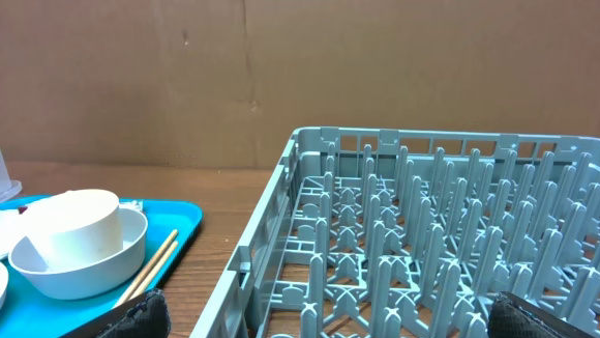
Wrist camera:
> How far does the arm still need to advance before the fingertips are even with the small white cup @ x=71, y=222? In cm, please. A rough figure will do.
Still 19 cm.
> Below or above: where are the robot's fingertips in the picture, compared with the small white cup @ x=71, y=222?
The robot's fingertips appear below the small white cup @ x=71, y=222 in the picture.
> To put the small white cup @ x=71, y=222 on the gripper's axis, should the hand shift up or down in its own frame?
You'd move down.
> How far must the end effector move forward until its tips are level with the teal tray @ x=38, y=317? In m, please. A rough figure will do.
Something like 0.16 m.
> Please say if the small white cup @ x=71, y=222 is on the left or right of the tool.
Left, I think.
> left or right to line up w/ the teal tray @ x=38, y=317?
The answer is left.
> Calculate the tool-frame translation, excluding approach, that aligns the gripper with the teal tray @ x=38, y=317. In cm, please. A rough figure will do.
It's 27 cm to the left and 17 cm down.
